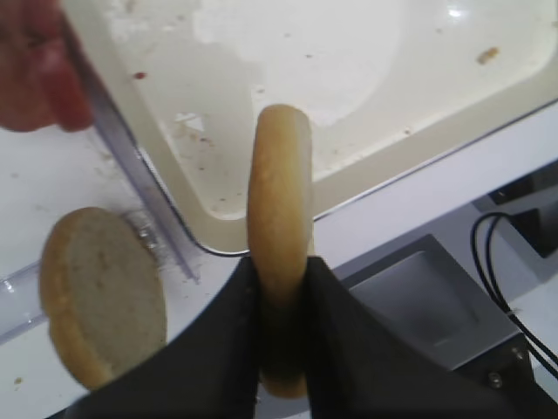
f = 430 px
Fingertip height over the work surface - 5.1 inches
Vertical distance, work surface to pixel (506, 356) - 1.3 inches
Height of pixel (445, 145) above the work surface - 0.8 inches
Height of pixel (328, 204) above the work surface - 0.8 inches
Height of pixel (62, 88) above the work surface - 2.1 inches
